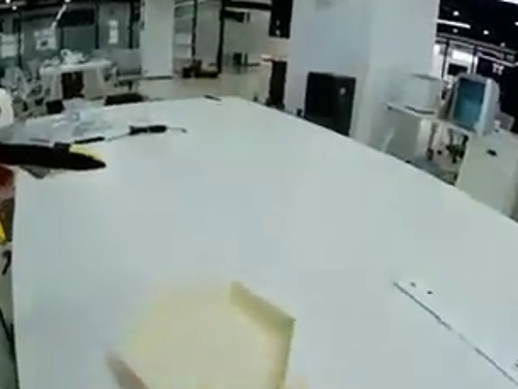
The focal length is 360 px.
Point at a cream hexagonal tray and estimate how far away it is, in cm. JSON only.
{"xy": [219, 340], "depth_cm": 44.4}
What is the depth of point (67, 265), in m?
0.553
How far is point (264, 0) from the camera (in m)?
5.335
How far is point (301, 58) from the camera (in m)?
3.146
